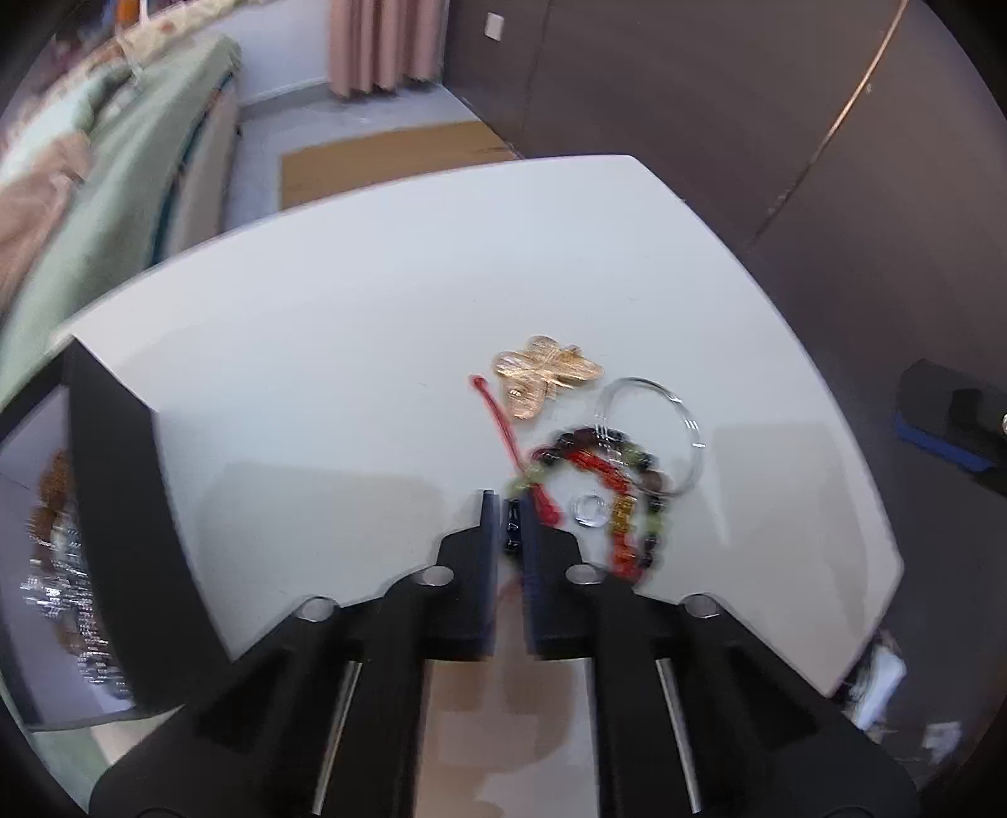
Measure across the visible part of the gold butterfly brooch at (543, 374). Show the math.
Actual span: about 2.5 cm
Opposite edges: (525, 345), (557, 396)
Span in the image = sqrt((557 - 525)^2 + (396 - 345)^2) = 60 px
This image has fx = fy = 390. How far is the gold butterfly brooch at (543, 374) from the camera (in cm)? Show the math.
Depth = focal length * actual span / span in the image = 390 * 2.5 / 60 = 16.2 cm
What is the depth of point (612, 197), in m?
0.221
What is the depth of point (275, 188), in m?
0.809
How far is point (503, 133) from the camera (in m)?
1.003
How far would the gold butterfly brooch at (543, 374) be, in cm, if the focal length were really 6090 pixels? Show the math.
Depth = focal length * actual span / span in the image = 6090 * 2.5 / 60 = 253.8 cm
